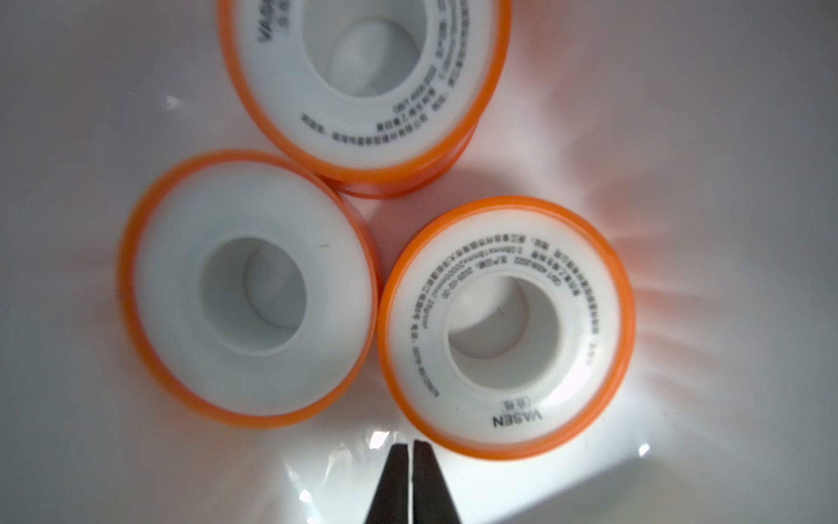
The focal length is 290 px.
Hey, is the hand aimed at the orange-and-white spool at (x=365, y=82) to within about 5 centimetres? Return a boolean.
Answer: False
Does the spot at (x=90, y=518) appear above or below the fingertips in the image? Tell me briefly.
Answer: In the image, the spot at (x=90, y=518) is below the fingertips.
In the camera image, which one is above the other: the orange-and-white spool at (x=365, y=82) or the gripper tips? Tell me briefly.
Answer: The orange-and-white spool at (x=365, y=82) appears above the gripper tips in the camera image.
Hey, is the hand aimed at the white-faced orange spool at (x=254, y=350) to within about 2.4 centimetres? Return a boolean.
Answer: False
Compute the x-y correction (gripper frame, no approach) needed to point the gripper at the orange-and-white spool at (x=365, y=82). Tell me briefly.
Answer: Go 1.4 centimetres left and 9.8 centimetres up.
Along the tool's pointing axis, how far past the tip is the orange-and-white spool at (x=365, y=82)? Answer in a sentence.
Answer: The approach-axis offset between the TCP and the orange-and-white spool at (x=365, y=82) is 4.7 centimetres.
